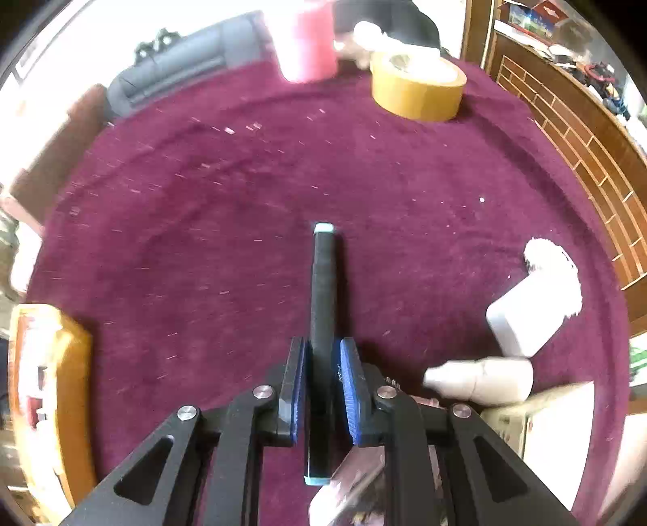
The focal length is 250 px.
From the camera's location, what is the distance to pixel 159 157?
239mm

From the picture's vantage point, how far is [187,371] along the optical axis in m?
0.141

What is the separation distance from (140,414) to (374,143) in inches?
11.81

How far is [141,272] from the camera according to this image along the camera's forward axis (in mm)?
176

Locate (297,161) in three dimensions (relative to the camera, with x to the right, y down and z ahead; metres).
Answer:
(-0.020, -0.102, 0.197)

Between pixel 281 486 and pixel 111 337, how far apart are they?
182 millimetres

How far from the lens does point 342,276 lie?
154mm

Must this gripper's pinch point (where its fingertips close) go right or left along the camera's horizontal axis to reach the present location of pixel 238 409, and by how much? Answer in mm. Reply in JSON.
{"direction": "left", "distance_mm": 26}

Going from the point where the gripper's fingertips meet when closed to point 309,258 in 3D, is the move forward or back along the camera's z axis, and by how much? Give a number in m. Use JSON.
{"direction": "forward", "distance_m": 0.032}

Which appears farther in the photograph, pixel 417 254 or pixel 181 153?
pixel 181 153

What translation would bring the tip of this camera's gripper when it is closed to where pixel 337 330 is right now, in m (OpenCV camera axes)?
(0.009, -0.007, 0.012)

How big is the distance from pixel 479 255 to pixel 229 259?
0.176 m

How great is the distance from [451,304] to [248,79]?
416 millimetres

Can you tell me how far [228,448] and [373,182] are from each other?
18.7 cm

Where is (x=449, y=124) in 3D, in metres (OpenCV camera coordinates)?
(0.138, -0.165, 0.200)

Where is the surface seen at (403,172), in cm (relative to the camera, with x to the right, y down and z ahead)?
(6.8, -8.7, 18.0)

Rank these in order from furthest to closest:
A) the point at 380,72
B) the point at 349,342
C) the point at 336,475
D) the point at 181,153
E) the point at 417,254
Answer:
the point at 181,153 > the point at 380,72 > the point at 417,254 > the point at 349,342 > the point at 336,475

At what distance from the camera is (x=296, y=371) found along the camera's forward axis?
0.088 metres

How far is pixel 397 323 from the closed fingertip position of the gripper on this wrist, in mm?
46

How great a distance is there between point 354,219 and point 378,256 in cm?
3.2

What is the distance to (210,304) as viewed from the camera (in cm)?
15.7

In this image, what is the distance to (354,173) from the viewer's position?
184 millimetres

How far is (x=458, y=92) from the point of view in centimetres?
17.0

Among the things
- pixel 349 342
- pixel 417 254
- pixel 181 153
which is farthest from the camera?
pixel 181 153

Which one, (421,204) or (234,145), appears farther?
(234,145)

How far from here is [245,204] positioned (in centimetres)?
18.6

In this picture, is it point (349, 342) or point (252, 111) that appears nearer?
point (349, 342)
